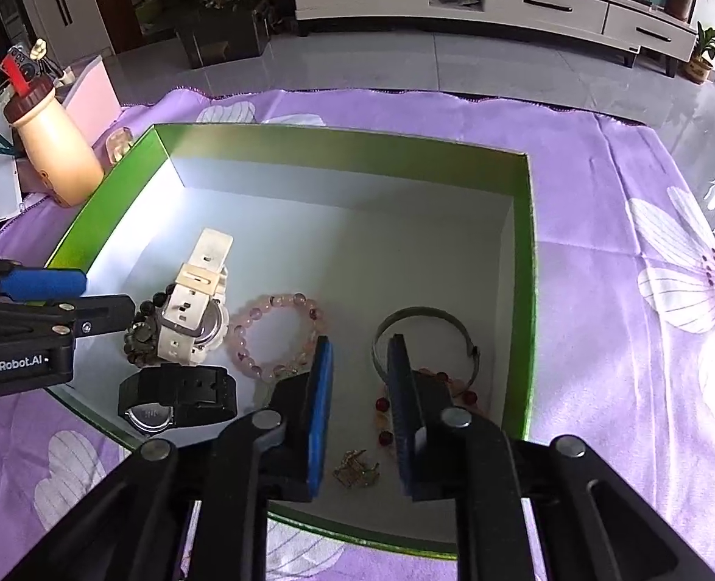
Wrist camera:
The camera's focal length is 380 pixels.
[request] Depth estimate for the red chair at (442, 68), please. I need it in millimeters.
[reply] can't see any red chair
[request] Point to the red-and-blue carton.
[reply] not in the image
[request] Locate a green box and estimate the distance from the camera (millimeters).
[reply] (527, 246), 168 mm
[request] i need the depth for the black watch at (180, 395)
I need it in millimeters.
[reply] about 160 mm
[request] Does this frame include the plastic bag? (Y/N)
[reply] N
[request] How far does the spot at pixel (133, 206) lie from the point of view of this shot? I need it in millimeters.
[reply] about 250 mm
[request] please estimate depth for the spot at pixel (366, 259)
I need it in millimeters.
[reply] about 252 mm
